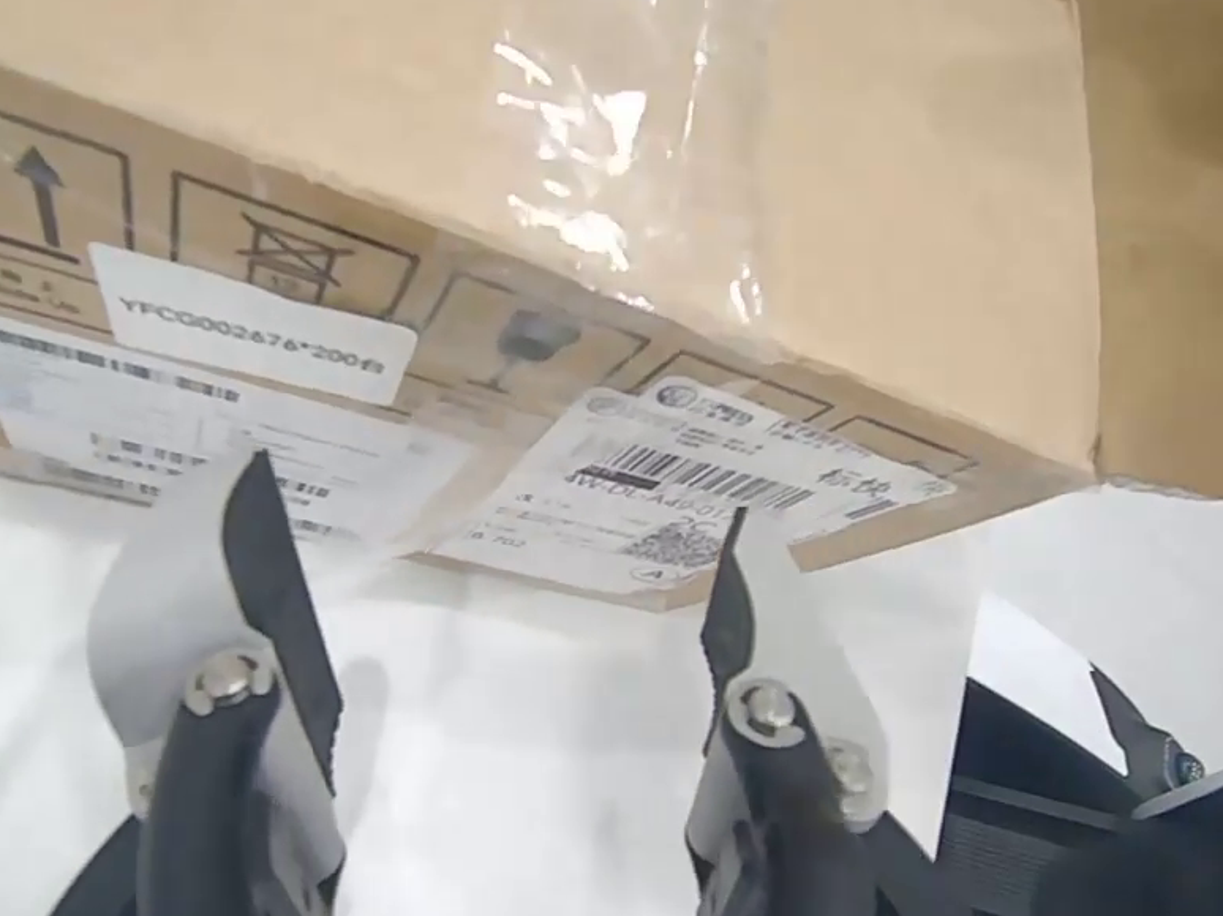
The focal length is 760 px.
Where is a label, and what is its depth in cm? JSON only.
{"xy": [163, 308], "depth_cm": 12.3}
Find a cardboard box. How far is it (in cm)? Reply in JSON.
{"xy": [416, 87], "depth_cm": 10.1}
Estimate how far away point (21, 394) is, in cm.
15.7
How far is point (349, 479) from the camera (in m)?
0.19
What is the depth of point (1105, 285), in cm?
14.8
